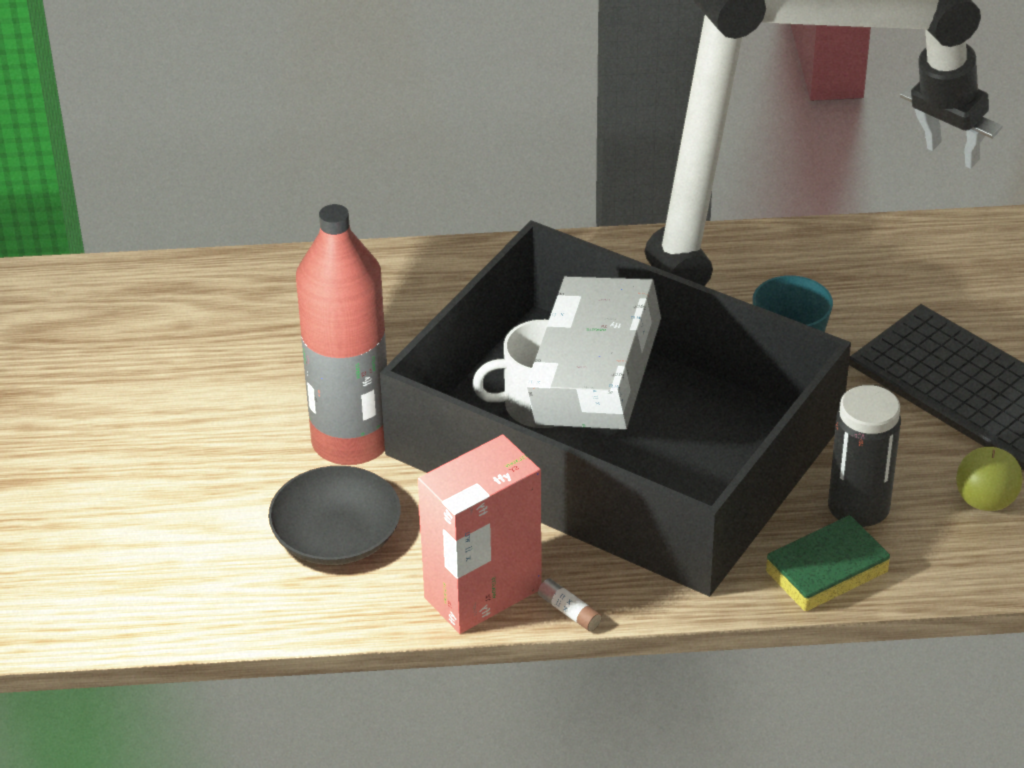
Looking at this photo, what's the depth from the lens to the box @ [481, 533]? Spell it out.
Two hundred forty-four centimetres
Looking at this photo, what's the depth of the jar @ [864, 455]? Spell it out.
Two hundred fifty-four centimetres
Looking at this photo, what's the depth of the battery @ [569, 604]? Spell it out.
Two hundred fifty-two centimetres
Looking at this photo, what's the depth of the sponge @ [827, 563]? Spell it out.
Two hundred fifty-five centimetres
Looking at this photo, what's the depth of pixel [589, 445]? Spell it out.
Two hundred seventy-one centimetres
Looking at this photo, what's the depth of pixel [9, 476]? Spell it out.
Two hundred sixty-nine centimetres
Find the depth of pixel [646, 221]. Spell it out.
Four hundred thirty-eight centimetres
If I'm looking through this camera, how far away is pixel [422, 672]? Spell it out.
Three hundred seventy-two centimetres
